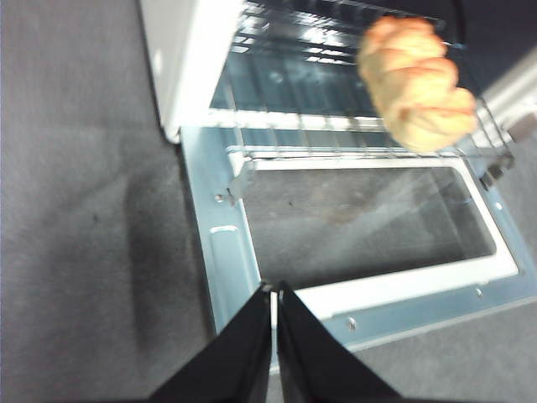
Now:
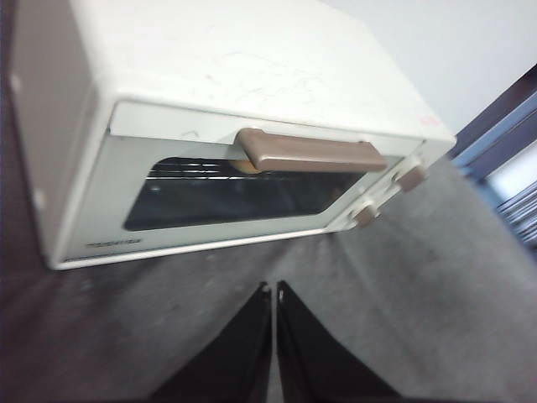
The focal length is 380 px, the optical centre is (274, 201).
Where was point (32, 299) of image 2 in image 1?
[151, 171]
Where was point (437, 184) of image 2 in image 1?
out of view
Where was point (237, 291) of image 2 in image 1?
[356, 197]
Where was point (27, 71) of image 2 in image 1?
out of view
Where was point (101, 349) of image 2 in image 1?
hidden
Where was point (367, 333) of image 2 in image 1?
hidden
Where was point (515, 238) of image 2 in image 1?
out of view
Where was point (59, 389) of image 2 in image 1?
[175, 260]
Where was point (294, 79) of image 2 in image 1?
out of view
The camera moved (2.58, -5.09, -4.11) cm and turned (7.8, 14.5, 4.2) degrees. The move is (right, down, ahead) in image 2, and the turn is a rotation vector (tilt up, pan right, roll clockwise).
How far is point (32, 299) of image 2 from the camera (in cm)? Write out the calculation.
In image 1: (151, 171)
Lens distortion: small
Without the rotation = (151, 171) rotated by (-7.8, -14.5, -4.2) degrees = (32, 237)
Disparity in y = 237 − 299 = -62 px
Pixels from centre = 237 − 201 = 36 px
Depth = (focal length × move down − pixels from centre × move ahead) ÷ disparity = (380 × (-5.09) − 36 × (-4.11)) ÷ (-62) = (-1934.2 − (-147.96)) ÷ (-62) = -1786.24 ÷ (-62) = 28.8 cm
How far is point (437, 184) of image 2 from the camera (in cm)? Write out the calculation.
In image 1: out of view, so can't triangulate
Depth ≈ 85.0 cm
